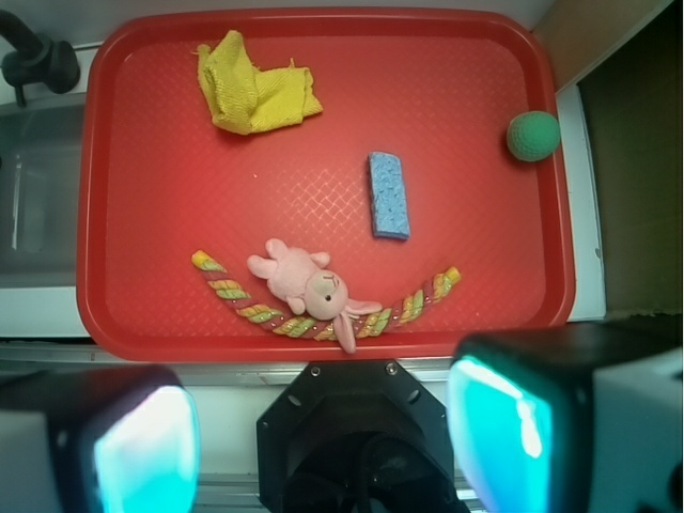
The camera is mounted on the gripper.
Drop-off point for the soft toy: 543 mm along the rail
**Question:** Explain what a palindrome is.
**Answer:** A palindrome is a word or phrase that reads the same forwards and backwards, such as "level".

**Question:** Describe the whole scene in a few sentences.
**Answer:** A tray sits in view of the camera, holding a crumpled yellow cloth, a blue sponge-like block, a green textured ball, a twisted multicoloured rope-like item and a pink plush bunny. Two dark gripper parts with glowing cyan-white surfaces reach in from the bottom corners. A grey basin with a black fixture is at the left, and a brown box-like surface is at the right.

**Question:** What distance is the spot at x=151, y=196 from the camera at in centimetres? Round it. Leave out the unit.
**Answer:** 27

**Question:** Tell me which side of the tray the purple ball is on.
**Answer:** The right side, but the ball is green.

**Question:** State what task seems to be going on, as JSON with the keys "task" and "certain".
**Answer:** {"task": "possibly picking up or sorting small objects on a tray", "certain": false}

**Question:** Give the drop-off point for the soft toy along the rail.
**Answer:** 543 mm

